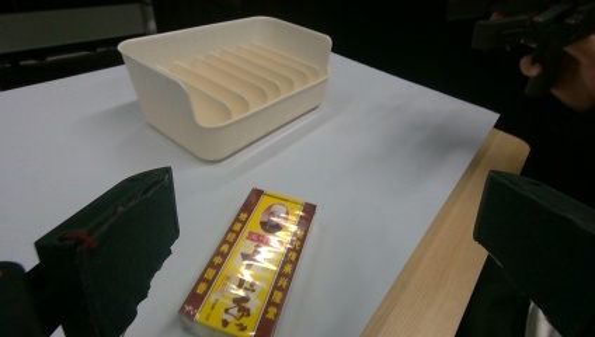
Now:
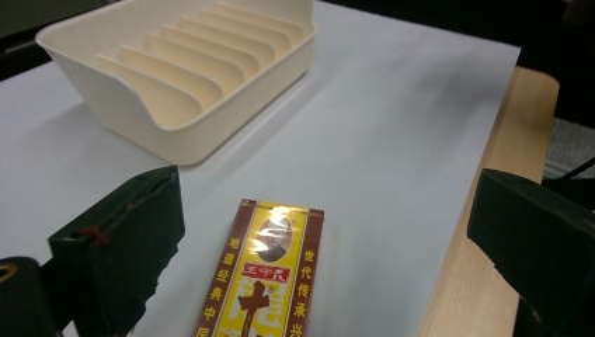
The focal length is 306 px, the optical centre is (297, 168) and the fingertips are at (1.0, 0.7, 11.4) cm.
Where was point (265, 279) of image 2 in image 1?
[263, 244]
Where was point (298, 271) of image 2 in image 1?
[290, 243]
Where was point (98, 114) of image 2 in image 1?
[146, 110]
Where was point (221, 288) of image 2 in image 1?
[228, 245]
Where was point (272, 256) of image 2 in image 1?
[271, 229]
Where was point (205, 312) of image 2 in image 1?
[214, 259]
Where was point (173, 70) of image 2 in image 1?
[213, 85]
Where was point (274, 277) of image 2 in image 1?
[270, 244]
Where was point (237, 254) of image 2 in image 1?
[244, 224]
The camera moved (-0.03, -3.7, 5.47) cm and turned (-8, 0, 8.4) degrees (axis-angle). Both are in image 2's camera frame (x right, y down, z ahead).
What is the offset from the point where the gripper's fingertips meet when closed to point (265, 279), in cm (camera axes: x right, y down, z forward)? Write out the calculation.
Same point in image 1: (263, 244)
Lens distortion: small
Without the rotation = (263, 244) rotated by (8, 0, -8.4) degrees = (272, 204)
Disparity in y = 204 - 279 = -75 px
Pixels from centre = 204 - 168 = 36 px
Depth = (focal length * move down - pixels from centre * move ahead) / disparity = (306 * (-3.7) - 36 * 5.47) / (-75) = (-1132.2 - 196.92) / (-75) = -1329.12 / (-75) = 17.7 cm
Right of the camera = (x - centre x) * depth / focal length = (265 - 297) * 17.7 / 306 = -1.9 cm
Down from the camera = (y - centre y) * depth / focal length = (279 - 168) * 17.7 / 306 = 6.4 cm
From the fingertips = (right, down, depth) - fingertips = (-1.9, 6.4, 17.7) - (1.0, 0.7, 11.4) = (-2.9, 5.7, 6.3) cm
Between the fingers? no
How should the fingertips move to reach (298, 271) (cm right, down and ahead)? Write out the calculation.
Same point in image 1: (290, 243)
Lens distortion: small
Without the rotation = (290, 243) rotated by (8, 0, -8.4) degrees = (298, 199)
Disparity in y = 199 - 271 = -72 px
Pixels from centre = 199 - 168 = 31 px
Depth = (focal length * move down - pixels from centre * move ahead) / disparity = (306 * (-3.7) - 31 * 5.47) / (-72) = (-1132.2 - 169.57) / (-72) = -1301.77 / (-72) = 18.1 cm
Right of the camera = (x - centre x) * depth / focal length = (298 - 297) * 18.1 / 306 = 0.1 cm
Down from the camera = (y - centre y) * depth / focal length = (271 - 168) * 18.1 / 306 = 6.1 cm
From the fingertips = (right, down, depth) - fingertips = (0.1, 6.1, 18.1) - (1.0, 0.7, 11.4) = (-0.9, 5.4, 6.7) cm
Between the fingers? no
